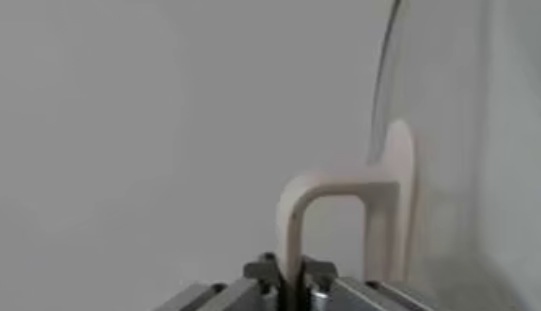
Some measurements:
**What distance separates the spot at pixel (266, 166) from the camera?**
~627 mm

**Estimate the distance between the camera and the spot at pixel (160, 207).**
~646 mm

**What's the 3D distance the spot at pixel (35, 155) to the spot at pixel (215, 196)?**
~222 mm

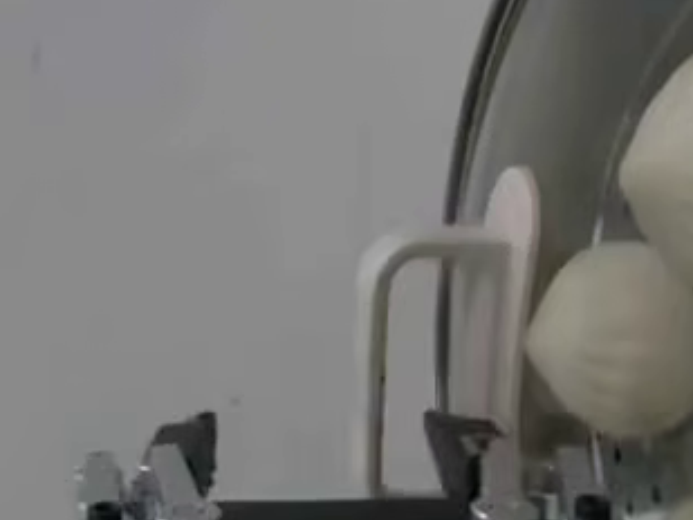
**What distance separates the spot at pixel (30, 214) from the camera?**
~478 mm

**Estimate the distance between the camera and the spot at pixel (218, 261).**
~495 mm

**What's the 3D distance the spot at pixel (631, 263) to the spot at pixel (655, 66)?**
~74 mm

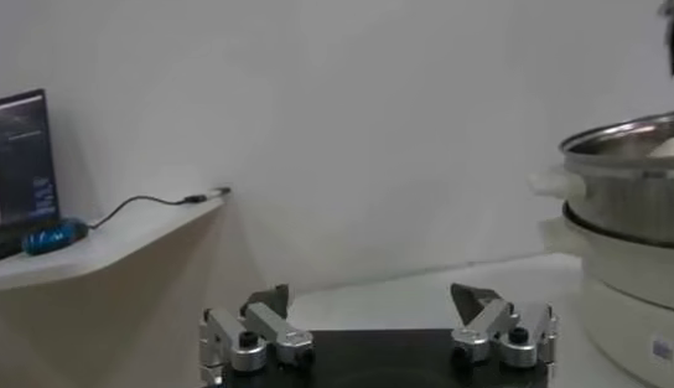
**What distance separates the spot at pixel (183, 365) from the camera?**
~850 mm

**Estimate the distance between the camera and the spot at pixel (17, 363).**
~919 mm

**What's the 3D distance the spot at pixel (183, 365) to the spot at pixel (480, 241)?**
~648 mm

